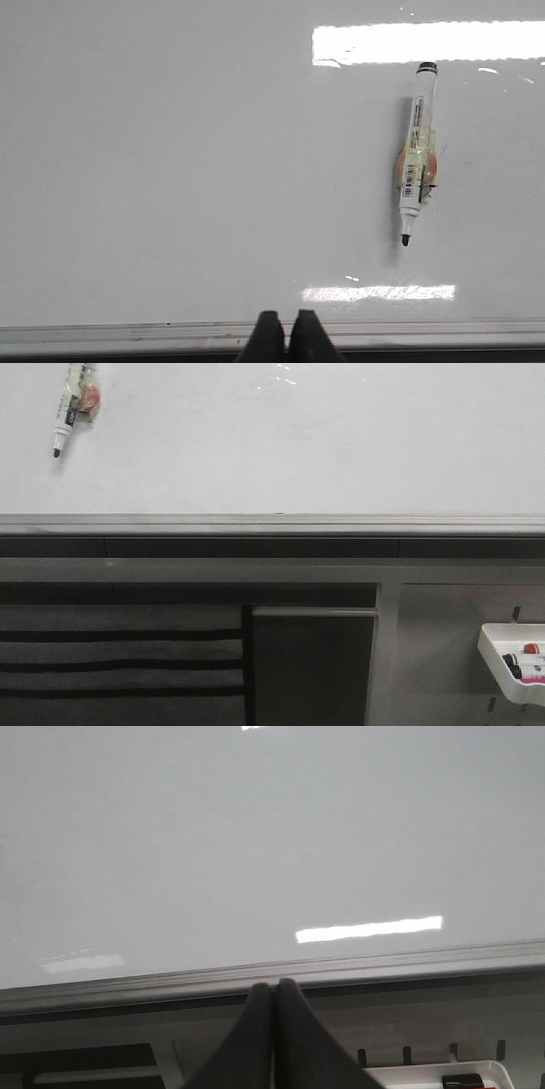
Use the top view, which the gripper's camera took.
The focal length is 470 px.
- to reach the marker located at (417, 153) do the jaws go right?
- yes
- Determine if the end effector, advanced 30 cm along its pointing direction, would still be short of the marker located at (417, 153).
- no
